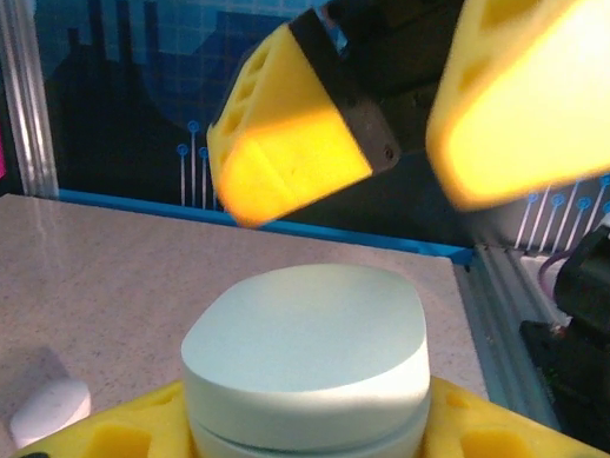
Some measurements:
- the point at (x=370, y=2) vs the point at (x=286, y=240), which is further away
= point at (x=286, y=240)
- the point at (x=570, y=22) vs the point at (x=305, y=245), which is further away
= point at (x=305, y=245)
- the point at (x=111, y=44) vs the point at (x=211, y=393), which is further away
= point at (x=111, y=44)
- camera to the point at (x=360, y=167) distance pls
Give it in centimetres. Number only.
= 16.0
